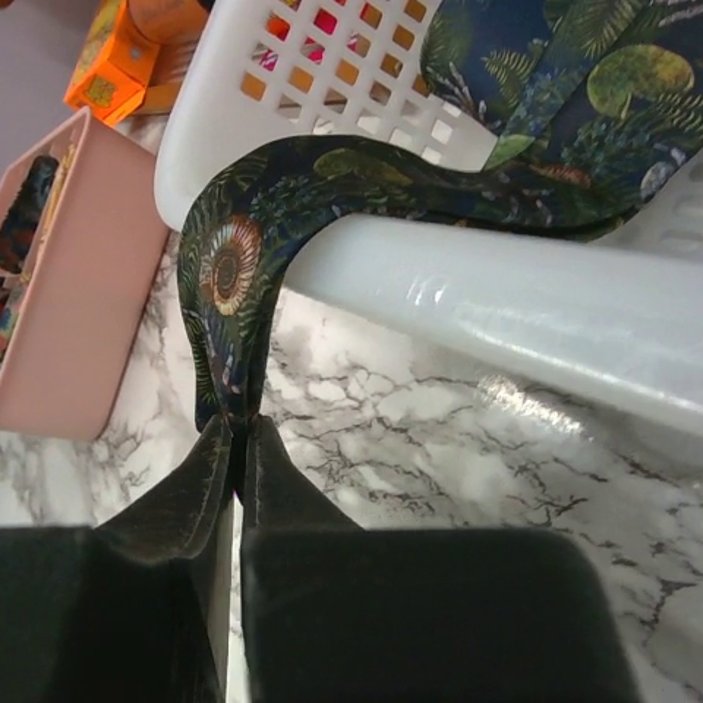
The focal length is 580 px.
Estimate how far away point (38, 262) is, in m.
0.368
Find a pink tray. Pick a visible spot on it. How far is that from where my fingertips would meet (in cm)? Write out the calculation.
Where the fingertips would meet: at (243, 430), depth ≈ 14.9 cm
Pink tray: at (63, 365), depth ≈ 38.9 cm
Ahead = object depth - fingertip depth = 38.9 - 14.9 = 24.0 cm
Right of the fingertips ≈ -13.2 cm
Down from the fingertips ≈ -1.2 cm
Total distance = sqrt(ahead^2 + right^2 + down^2) = sqrt(24.0^2 + (-13.2)^2 + (-1.2)^2) = 27.4 cm
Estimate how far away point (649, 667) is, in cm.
13.4
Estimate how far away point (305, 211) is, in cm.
10.4
